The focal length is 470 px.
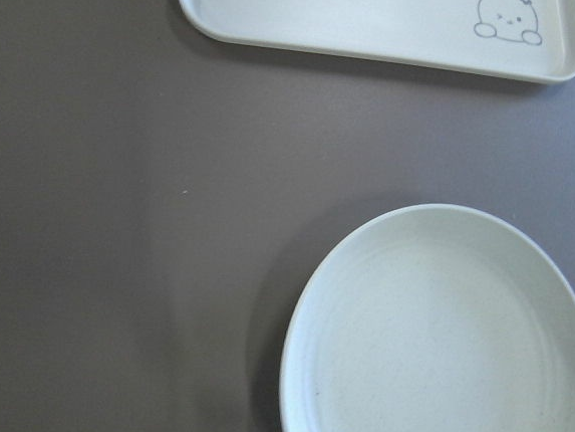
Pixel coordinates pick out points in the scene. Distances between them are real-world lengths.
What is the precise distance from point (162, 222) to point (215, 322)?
0.07 m

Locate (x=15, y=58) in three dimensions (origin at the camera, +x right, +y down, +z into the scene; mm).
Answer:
(-157, -91, 270)

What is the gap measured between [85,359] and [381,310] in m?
0.17

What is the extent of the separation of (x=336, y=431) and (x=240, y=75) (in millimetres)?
222

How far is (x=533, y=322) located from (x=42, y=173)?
1.028 ft

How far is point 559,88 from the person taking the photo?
0.36 m

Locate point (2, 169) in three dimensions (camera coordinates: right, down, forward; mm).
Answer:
(-156, -26, 257)

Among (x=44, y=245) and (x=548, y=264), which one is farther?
(x=548, y=264)

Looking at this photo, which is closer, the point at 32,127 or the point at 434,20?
the point at 32,127

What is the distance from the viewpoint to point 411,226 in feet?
0.93

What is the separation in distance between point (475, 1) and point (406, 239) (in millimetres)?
199

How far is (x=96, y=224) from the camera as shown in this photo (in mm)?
262

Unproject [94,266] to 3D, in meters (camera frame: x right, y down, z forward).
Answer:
(-0.106, 0.028, 0.257)

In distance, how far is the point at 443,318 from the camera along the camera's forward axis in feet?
0.96

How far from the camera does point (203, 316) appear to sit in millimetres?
265

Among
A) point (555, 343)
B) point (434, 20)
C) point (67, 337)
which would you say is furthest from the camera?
point (434, 20)

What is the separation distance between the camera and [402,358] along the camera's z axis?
0.927 feet

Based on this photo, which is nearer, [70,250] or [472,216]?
[70,250]

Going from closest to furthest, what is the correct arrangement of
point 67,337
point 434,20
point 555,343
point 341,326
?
point 67,337, point 341,326, point 555,343, point 434,20

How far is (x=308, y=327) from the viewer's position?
261 mm

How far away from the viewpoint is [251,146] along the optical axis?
11.49 inches

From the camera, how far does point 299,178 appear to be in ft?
0.97
